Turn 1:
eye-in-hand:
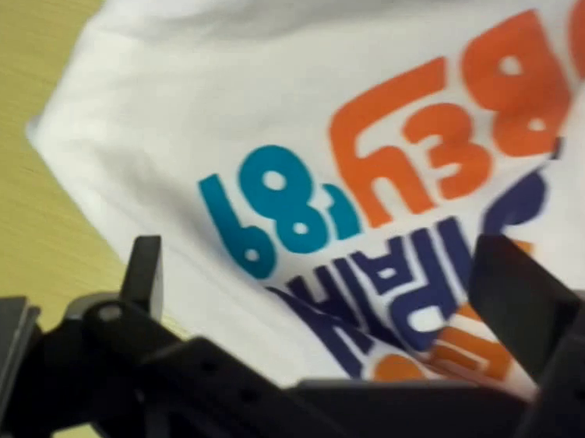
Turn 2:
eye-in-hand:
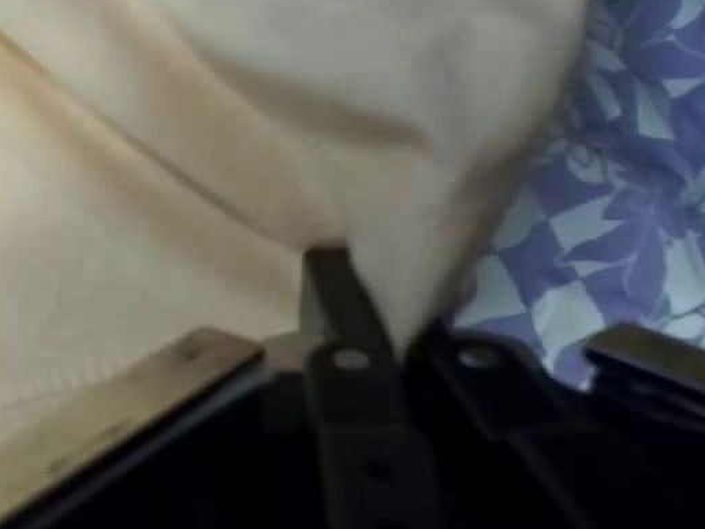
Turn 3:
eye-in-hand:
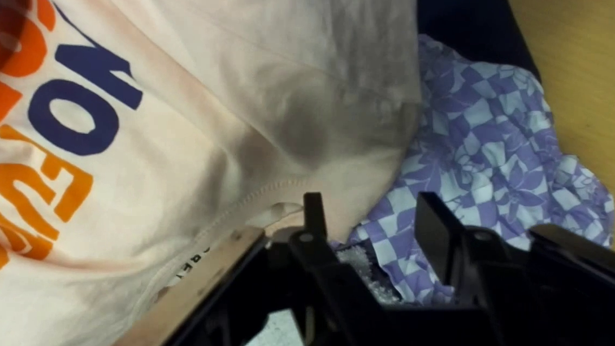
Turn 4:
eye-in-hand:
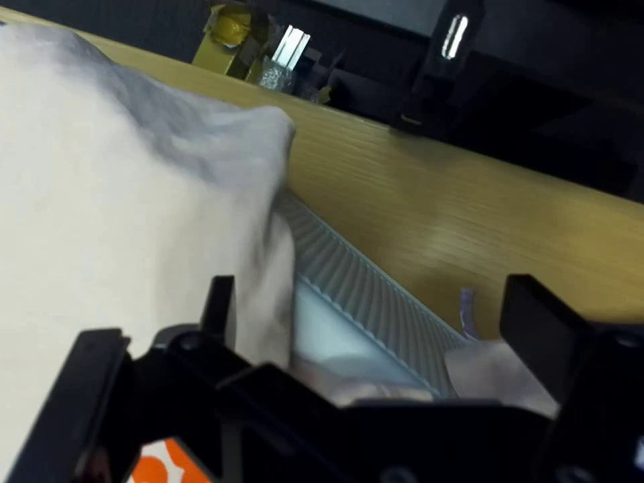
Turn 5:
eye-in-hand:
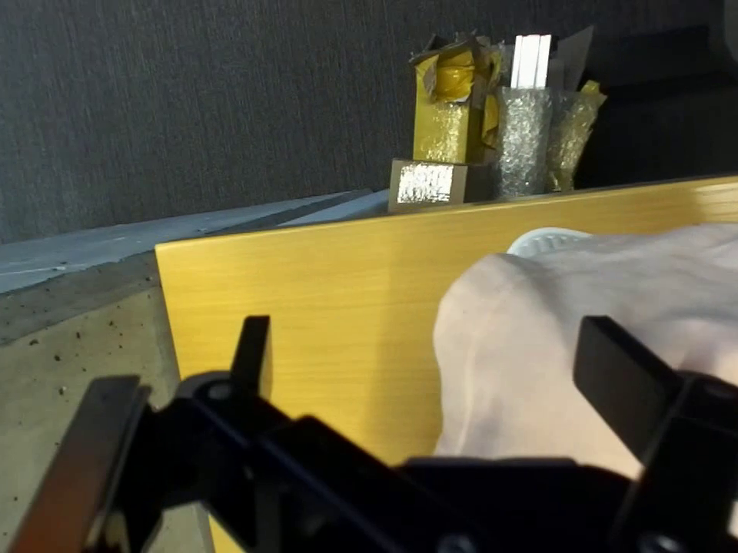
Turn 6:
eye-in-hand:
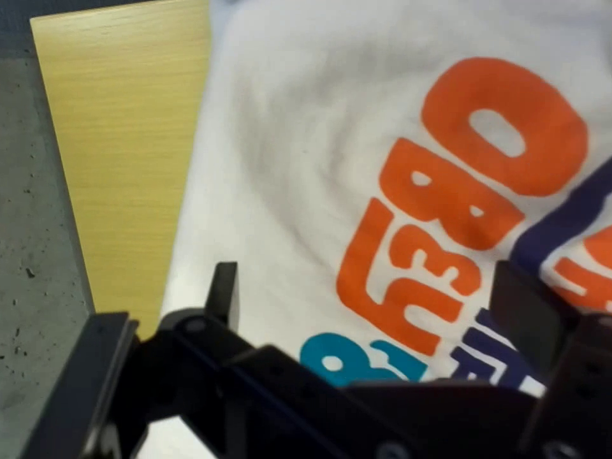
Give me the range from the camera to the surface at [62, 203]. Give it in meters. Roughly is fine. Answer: 0.44
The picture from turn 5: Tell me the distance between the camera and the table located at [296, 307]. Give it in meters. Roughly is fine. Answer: 0.37
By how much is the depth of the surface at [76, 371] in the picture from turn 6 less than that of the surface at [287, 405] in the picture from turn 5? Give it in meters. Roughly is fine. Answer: 0.30
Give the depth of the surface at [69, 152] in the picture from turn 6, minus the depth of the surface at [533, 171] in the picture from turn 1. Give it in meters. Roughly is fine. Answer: 0.19
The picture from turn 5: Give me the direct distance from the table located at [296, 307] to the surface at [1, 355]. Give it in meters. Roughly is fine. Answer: 0.17
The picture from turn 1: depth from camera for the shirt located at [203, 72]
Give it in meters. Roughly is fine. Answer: 0.25
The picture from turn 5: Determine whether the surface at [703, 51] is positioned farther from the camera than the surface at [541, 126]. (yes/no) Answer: Yes
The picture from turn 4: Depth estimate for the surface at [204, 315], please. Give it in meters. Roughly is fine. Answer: 0.13
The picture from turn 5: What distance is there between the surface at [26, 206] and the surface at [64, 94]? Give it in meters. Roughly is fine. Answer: 0.30
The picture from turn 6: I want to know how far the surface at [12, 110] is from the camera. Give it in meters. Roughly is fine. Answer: 0.38
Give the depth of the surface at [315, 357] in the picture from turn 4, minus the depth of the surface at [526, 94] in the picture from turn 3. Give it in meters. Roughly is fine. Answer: -0.04
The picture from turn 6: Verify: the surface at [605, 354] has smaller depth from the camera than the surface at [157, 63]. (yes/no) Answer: Yes
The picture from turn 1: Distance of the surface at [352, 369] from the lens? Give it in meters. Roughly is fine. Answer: 0.26
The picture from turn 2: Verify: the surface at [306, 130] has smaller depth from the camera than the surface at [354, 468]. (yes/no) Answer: No
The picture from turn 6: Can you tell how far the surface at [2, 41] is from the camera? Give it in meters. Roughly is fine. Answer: 0.38
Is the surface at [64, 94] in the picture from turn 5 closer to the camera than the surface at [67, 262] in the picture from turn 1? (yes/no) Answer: No
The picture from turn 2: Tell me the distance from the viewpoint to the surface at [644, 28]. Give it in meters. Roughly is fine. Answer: 0.26
